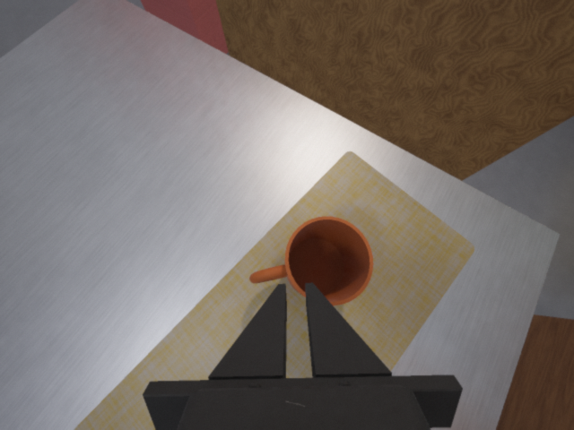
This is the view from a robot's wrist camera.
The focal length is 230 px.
How far must the end effector travel sideways and vertically to aim directly at pixel (90,310), in mm? Roughly is fine. Format: JSON Use signs: + is right and down. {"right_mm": -237, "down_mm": 92}
What distance along the pointing axis separates the jaws from pixel (299,302), in mm? Roughly is fine. Format: JSON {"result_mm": 91}
Identify whether the end effector should move up or down in the wrist image to point at pixel (299,302). Format: JSON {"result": "down"}
fingertips to the mug at (325,260), forward component along the approach axis only, in mm? Roughly is fine. Format: JSON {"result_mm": 117}
Move the jaws to point at pixel (439,359): how far each way, in mm? Roughly is fine. Format: JSON Use signs: + is right and down. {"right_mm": 164, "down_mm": 136}
